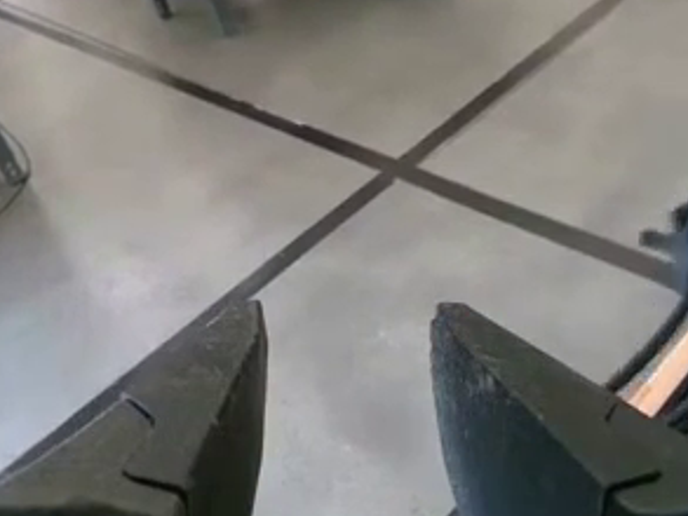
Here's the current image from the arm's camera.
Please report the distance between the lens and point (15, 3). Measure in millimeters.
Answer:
4655 mm.
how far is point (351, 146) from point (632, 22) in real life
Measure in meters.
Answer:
Looks like 1.127 m.
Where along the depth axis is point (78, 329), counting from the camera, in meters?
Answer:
It's roughly 2.138 m from the lens.
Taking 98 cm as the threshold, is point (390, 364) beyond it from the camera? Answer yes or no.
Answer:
yes
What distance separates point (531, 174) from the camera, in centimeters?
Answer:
Estimated at 222.4 cm.
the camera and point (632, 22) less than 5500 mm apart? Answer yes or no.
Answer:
yes
